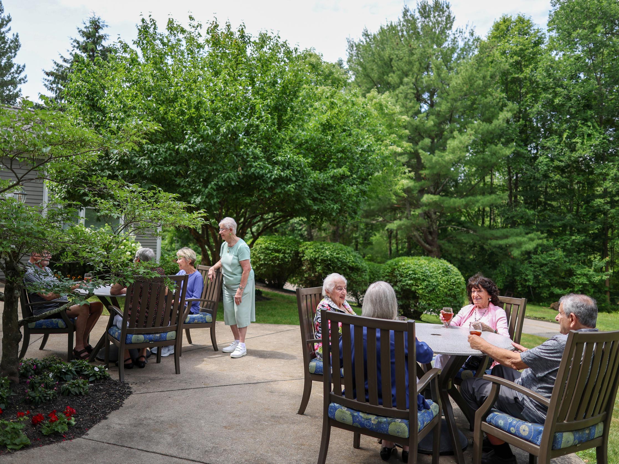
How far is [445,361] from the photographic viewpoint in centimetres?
381

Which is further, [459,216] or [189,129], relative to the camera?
[459,216]

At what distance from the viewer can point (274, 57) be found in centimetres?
1048

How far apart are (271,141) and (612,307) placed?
19.5m

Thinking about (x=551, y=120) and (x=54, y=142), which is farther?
(x=551, y=120)

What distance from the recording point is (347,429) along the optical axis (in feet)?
8.88

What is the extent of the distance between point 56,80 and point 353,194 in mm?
24708

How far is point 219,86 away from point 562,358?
846 centimetres

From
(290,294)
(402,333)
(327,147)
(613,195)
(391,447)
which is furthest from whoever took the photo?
(613,195)

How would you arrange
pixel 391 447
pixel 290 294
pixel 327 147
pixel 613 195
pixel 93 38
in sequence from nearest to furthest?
pixel 391 447 < pixel 327 147 < pixel 290 294 < pixel 613 195 < pixel 93 38

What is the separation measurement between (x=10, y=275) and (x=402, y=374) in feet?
9.97

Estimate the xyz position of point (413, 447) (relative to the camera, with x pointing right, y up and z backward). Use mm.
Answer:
(575, -1186, -2504)

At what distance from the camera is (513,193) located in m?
24.5

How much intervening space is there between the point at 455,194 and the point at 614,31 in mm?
10971

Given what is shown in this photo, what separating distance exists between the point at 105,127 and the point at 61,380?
676 cm

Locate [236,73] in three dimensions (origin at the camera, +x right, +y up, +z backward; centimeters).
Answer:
(-159, 348, -1000)

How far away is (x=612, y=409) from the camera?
2699 millimetres

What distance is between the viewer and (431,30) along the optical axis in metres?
22.3

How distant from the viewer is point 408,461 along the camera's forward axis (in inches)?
103

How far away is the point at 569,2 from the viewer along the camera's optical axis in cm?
2236

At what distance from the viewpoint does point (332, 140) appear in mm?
10977

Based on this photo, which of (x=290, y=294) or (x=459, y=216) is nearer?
(x=290, y=294)

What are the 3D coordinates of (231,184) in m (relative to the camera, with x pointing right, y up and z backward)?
(-1.55, 0.95, -9.16)
